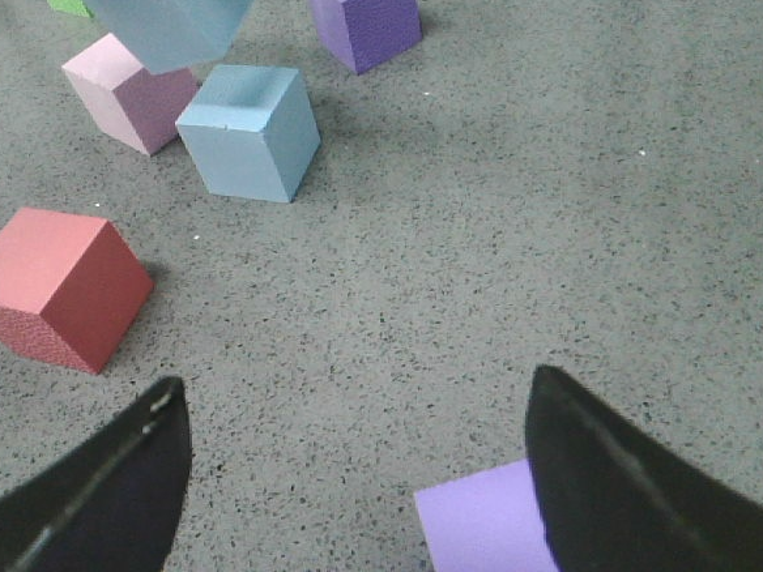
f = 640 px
Question: Sweeping sideways from the photo's centre, which direction gets you to the edge without ever passing the blue block at [247, 128], right or left?
Answer: right

Question: Suppose the image is cut in two down the middle and only the right piece is saved. Is the blue block at [247, 128] in the saved piece?
Answer: no

